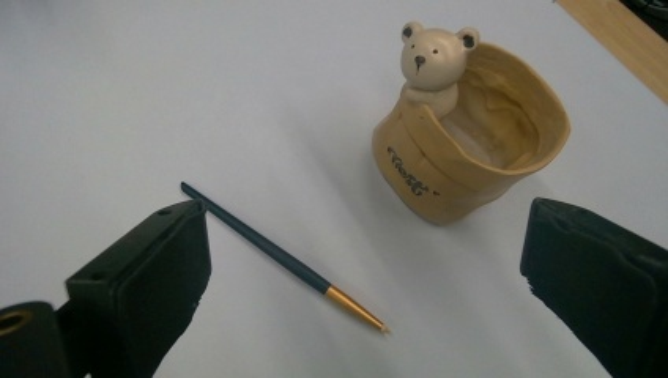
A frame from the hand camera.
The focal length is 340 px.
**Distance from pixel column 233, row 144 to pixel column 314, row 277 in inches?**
4.1 in

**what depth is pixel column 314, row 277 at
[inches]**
7.5 in

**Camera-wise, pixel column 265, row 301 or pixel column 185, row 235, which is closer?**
Pixel column 185, row 235

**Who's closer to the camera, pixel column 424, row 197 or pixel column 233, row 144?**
Pixel column 424, row 197

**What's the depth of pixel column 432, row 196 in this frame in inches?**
7.3 in

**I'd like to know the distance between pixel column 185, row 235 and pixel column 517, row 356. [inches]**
7.8 in

